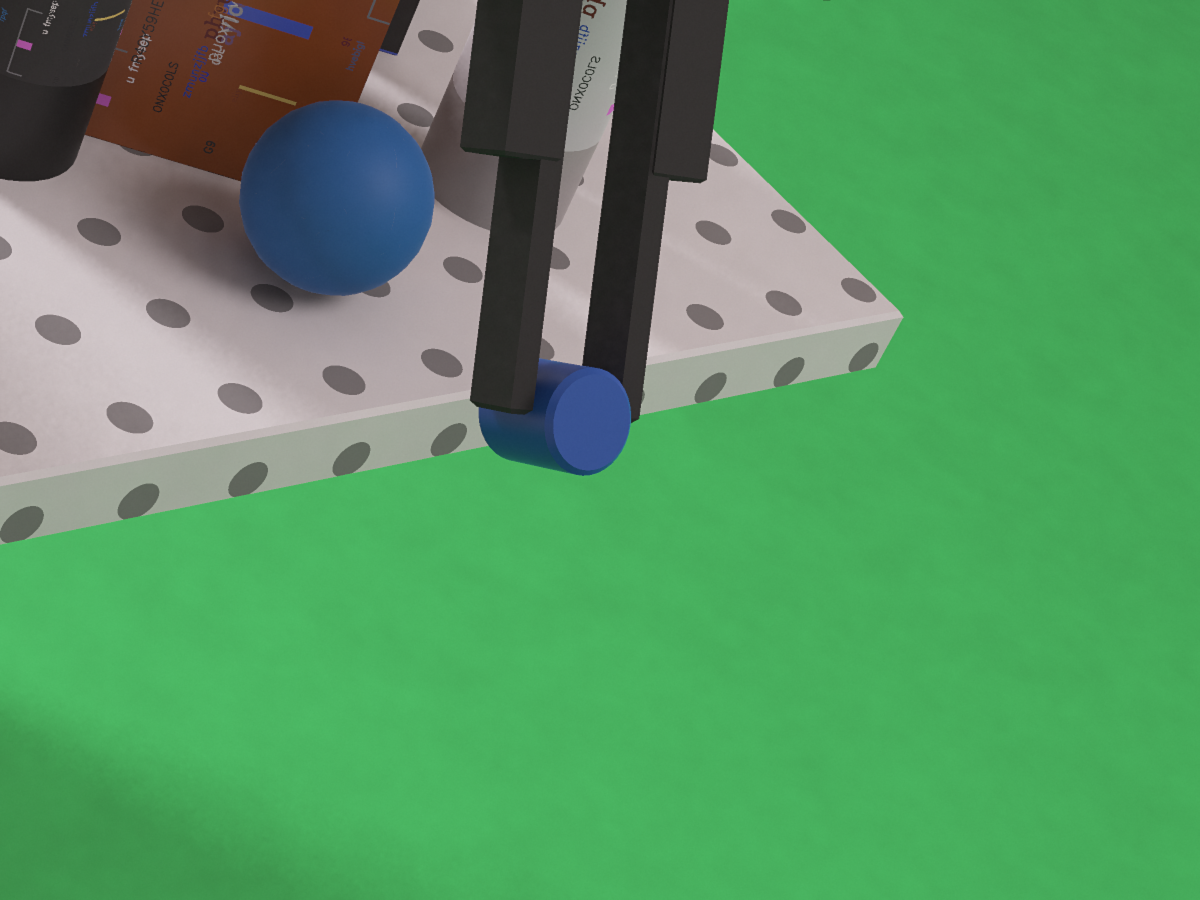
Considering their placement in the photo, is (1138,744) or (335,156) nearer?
(335,156)

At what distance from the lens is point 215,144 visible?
43.34 inches

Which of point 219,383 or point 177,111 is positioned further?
point 177,111

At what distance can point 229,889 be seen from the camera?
1.967 meters

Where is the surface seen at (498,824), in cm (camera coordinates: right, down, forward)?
(-6.9, 25.5, 211.2)

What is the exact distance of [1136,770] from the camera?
2.451m

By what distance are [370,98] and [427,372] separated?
17.0 cm

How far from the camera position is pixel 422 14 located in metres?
1.261

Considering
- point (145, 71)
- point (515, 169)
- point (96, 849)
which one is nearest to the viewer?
point (515, 169)

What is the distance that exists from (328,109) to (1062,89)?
2431 millimetres

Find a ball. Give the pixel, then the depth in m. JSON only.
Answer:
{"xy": [336, 198], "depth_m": 1.031}

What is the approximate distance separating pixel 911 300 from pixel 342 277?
188.8cm

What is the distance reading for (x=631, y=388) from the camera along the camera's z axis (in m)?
0.743

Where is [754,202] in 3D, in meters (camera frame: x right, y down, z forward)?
(0.062, -0.099, 1.247)

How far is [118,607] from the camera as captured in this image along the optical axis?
2133 millimetres

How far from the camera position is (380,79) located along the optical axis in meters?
1.207

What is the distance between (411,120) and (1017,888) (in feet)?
4.050

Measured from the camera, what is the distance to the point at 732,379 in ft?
3.850
